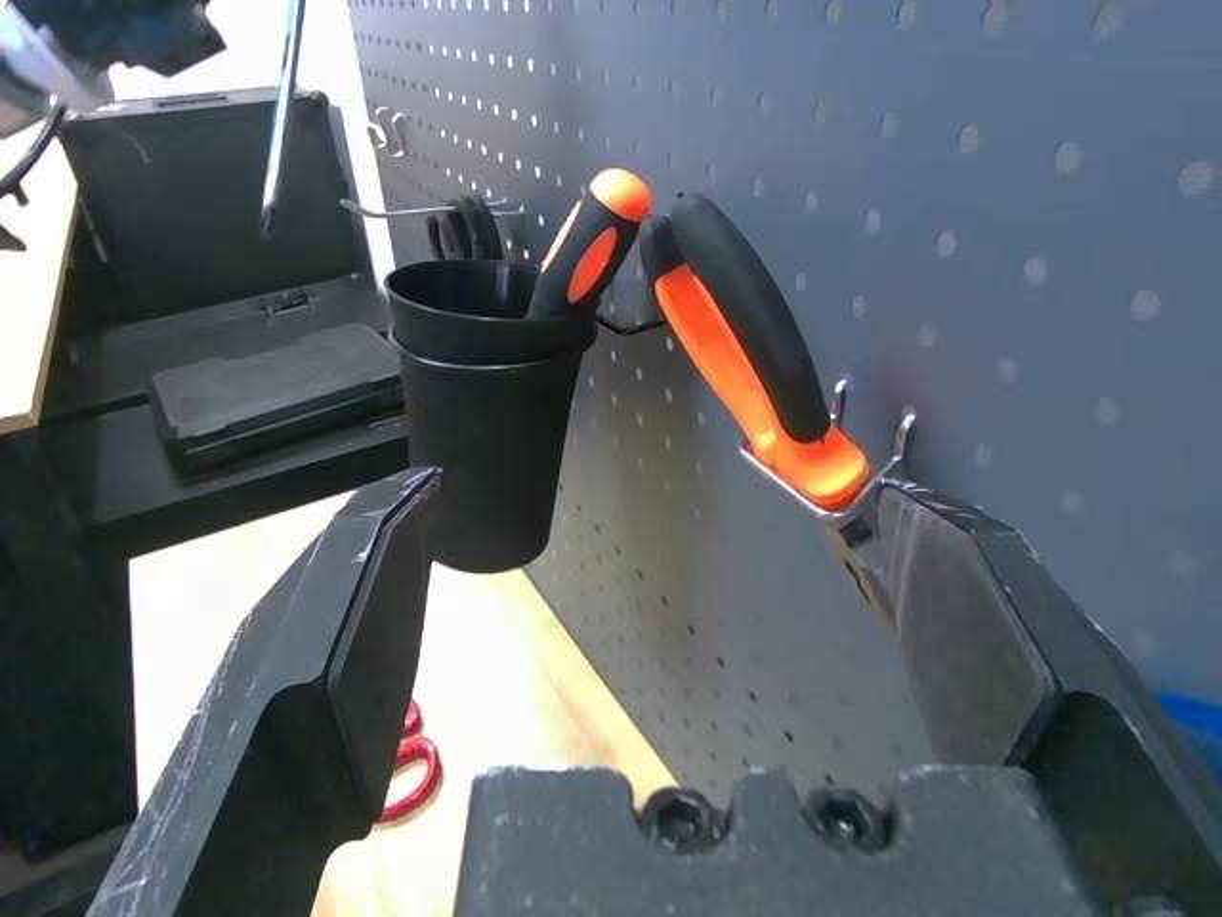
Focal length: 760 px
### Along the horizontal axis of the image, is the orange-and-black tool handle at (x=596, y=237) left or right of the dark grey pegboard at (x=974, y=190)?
left

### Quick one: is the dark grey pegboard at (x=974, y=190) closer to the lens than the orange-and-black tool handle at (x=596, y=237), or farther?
closer

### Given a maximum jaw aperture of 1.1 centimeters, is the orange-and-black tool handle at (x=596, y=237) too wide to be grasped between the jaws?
yes

